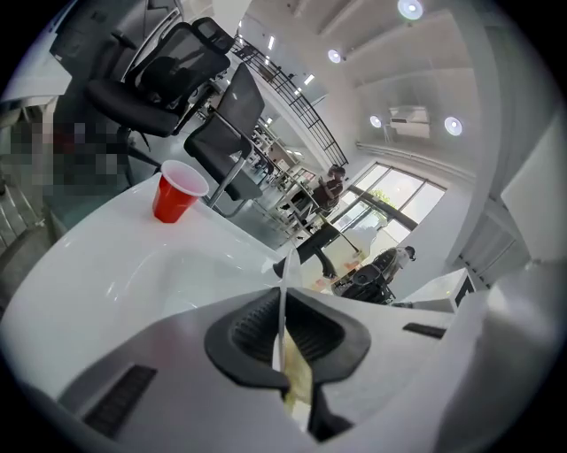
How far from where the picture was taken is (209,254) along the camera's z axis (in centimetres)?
21.1

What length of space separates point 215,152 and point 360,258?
92.6 cm

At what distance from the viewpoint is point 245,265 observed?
0.866 ft

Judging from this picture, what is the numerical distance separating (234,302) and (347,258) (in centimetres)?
32.6

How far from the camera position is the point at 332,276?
0.235 metres

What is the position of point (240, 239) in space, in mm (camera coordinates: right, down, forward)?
(-97, 37, 301)

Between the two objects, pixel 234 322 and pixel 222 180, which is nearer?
pixel 234 322

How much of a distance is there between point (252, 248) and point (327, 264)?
176mm

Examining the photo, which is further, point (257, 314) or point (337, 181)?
point (337, 181)

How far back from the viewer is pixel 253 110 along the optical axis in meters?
0.800

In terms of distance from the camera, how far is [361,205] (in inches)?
180.69

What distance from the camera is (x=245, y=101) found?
0.666 m

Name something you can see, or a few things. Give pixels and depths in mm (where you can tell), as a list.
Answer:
- red cup (177, 193): 142 mm
- white plate (283, 284)

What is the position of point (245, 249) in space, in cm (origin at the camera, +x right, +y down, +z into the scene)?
(-8.3, 5.8, 29.6)

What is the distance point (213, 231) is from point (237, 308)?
8.40 inches

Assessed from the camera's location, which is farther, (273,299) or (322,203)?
(322,203)

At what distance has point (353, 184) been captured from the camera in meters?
5.338

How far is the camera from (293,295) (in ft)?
0.299
